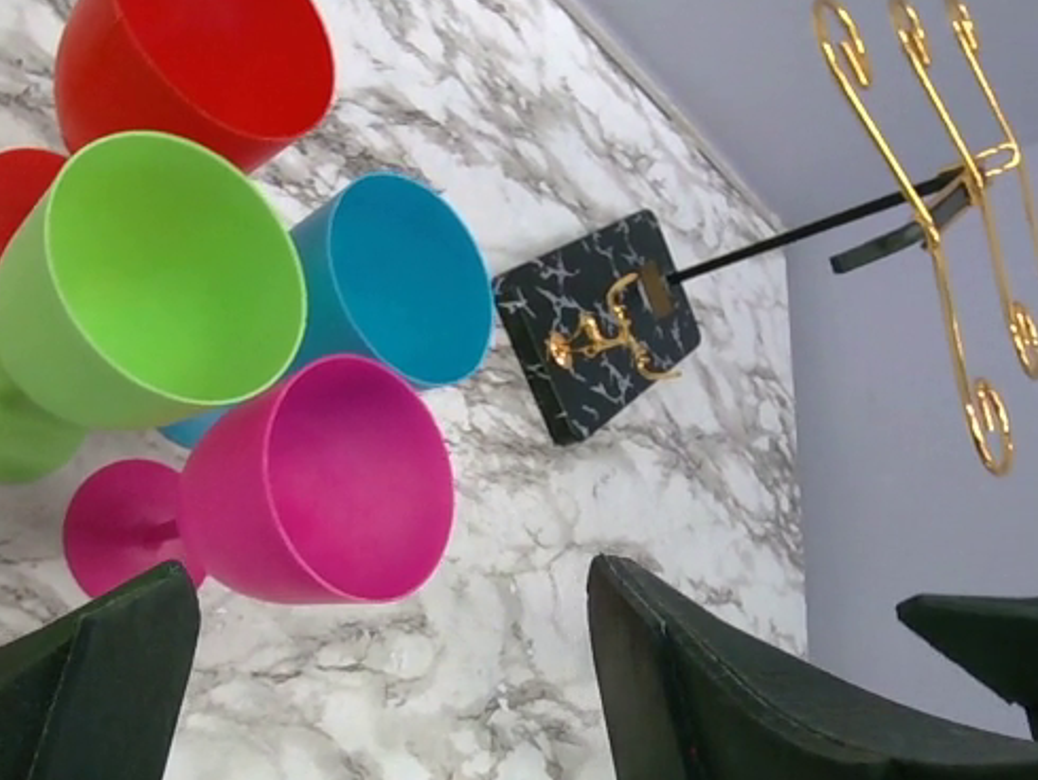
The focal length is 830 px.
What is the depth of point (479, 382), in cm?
58.6
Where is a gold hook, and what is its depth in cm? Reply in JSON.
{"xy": [981, 401], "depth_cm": 42.1}
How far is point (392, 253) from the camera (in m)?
0.34
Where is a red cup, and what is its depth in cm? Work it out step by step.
Pixel: (204, 47)
Opposite edges: (58, 61), (333, 61)
Apparent span = 333 − 58 = 275 px
Real span ≈ 9.3 cm
Distance from the camera = focal length × real span ÷ apparent span = 830 × 9.3 ÷ 275 = 28.1 cm
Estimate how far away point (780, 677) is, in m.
0.09
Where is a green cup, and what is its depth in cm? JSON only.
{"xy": [149, 299], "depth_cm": 30.3}
